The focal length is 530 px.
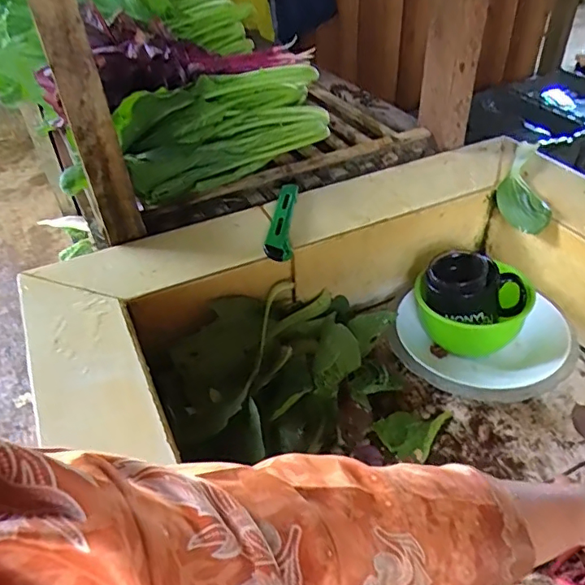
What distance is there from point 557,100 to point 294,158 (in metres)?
2.175

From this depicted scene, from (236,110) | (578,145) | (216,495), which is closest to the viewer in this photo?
(216,495)

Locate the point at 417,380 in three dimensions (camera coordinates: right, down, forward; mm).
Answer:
(152, 107, 639)

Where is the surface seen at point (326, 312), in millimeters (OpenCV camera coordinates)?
(43, 26, 678)

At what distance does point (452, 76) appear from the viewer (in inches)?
27.19

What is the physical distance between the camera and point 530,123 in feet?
7.034

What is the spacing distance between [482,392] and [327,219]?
270 millimetres

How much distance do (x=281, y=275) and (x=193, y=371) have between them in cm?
15.1

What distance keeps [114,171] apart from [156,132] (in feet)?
0.466

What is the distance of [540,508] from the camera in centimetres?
37.1

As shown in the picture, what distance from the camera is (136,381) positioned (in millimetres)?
470

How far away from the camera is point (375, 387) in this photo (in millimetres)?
591

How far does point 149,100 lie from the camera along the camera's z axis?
66.0 centimetres

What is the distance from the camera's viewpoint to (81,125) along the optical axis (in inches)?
21.30

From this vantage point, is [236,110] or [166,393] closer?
[166,393]

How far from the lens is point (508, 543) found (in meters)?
0.320

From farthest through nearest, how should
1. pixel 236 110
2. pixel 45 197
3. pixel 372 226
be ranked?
1. pixel 45 197
2. pixel 236 110
3. pixel 372 226

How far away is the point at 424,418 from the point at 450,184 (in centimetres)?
30.5

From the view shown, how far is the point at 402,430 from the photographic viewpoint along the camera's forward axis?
57.7 cm

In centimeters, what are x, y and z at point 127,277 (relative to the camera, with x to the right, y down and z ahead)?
(-18.2, -1.7, 57.8)

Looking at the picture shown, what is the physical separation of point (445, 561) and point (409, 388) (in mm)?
339

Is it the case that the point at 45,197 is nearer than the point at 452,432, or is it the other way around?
the point at 452,432
